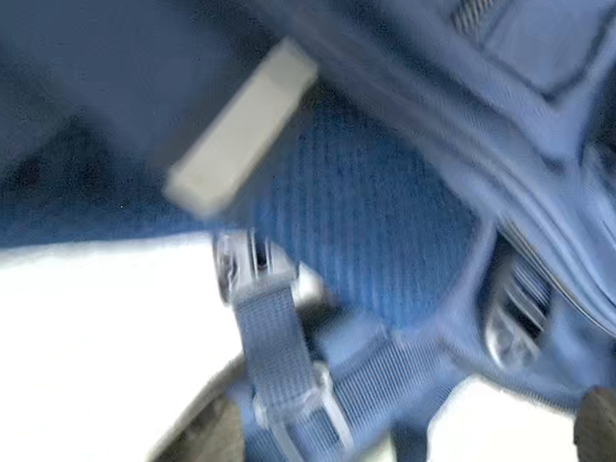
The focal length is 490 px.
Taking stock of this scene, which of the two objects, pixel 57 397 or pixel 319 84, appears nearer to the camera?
pixel 319 84

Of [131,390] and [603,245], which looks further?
[131,390]

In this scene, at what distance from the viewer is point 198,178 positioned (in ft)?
0.322

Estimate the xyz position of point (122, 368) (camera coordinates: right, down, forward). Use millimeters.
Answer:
(-55, 38, 175)

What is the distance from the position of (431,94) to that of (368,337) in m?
0.102

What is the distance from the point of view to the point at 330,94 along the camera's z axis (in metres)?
0.103

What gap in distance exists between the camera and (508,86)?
105mm

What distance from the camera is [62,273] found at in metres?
0.158

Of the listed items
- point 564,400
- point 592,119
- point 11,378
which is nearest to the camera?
point 592,119

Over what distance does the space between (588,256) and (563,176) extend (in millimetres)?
30

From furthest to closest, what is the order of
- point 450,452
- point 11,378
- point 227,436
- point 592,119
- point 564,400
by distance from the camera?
point 450,452
point 564,400
point 11,378
point 592,119
point 227,436

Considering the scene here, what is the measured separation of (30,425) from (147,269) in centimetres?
5.2

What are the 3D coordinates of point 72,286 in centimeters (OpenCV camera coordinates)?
(-6.5, 1.3, 16.1)

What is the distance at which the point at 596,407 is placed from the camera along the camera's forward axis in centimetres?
8.0

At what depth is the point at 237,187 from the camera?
10.0 cm

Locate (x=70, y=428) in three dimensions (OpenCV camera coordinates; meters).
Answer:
(-0.069, 0.053, 0.176)

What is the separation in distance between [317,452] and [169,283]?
80 millimetres

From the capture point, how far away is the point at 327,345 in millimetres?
177

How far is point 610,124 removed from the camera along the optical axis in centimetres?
12.2

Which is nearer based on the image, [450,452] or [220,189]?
[220,189]

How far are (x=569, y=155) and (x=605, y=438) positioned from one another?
0.230 feet

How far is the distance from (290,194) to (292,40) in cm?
2.9

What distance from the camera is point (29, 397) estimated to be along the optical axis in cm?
16.9
